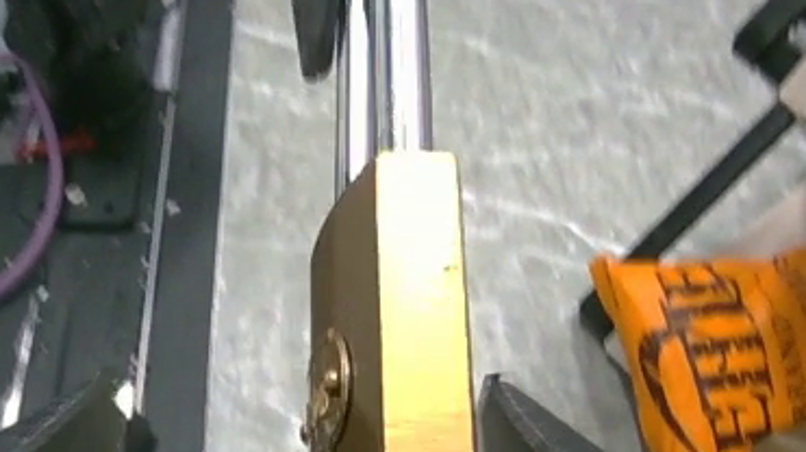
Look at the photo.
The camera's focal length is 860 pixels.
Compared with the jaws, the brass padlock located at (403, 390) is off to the right.
